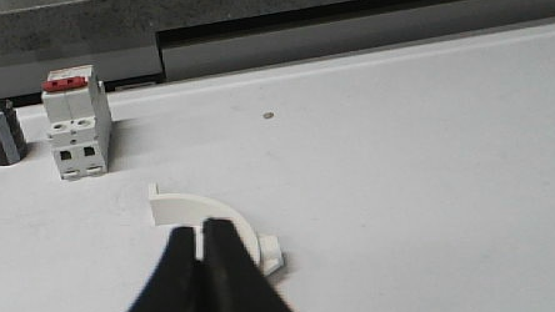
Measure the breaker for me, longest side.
~3.3 inches
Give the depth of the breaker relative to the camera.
~17.7 inches
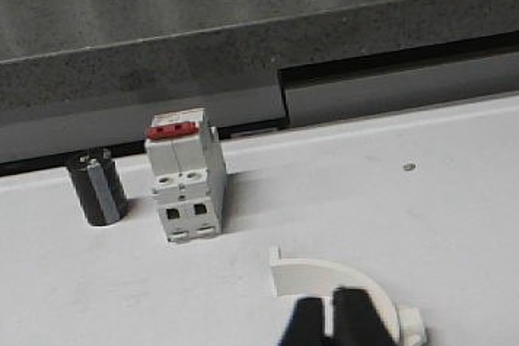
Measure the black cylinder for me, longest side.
~2.0 inches
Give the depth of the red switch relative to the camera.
~17.7 inches
